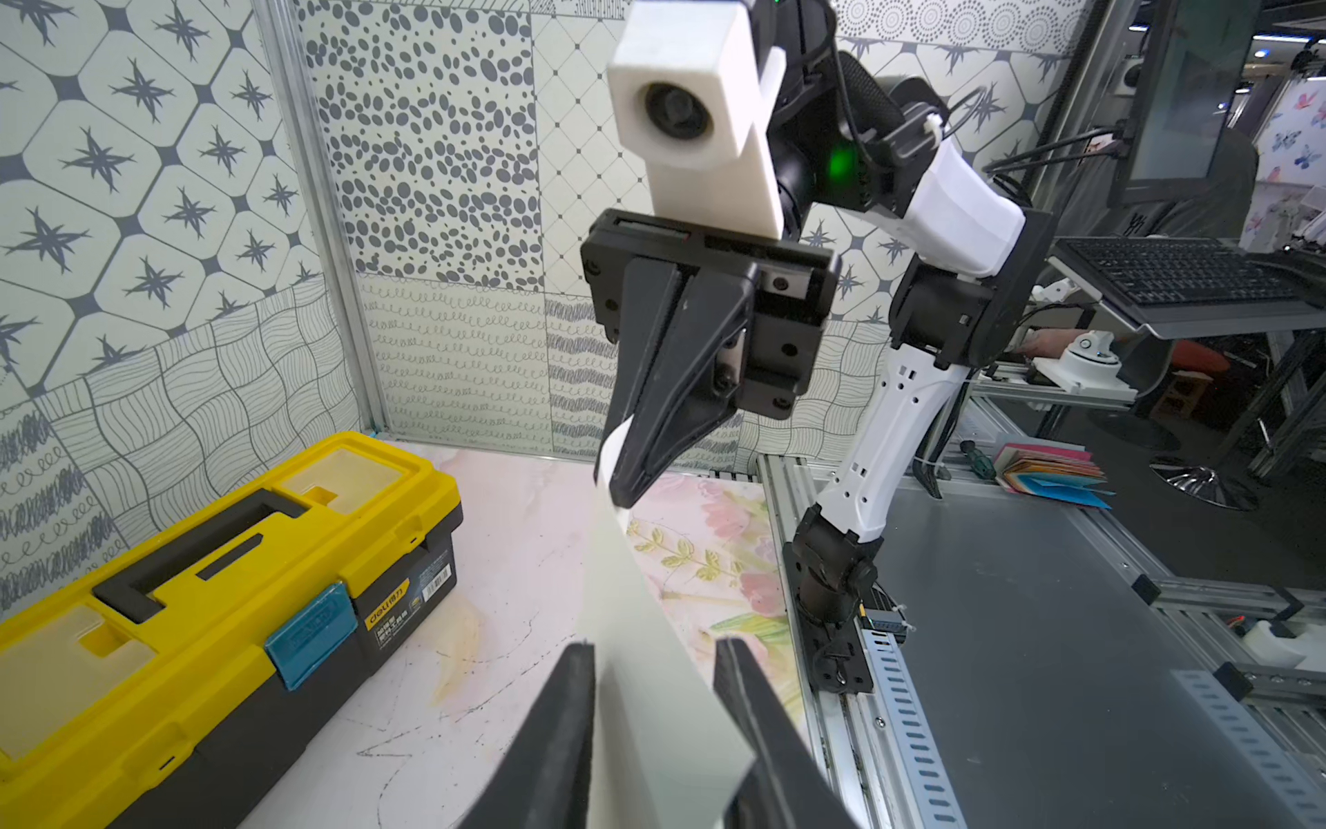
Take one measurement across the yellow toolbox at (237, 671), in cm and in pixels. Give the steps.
Actual span ≈ 21.9 cm
Edges: (159, 534), (290, 764)
Span in pixels = sqrt((290 - 159)^2 + (764 - 534)^2) = 265 px
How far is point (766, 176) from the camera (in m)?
0.152
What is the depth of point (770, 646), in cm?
56.2
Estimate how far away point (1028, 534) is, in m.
0.747
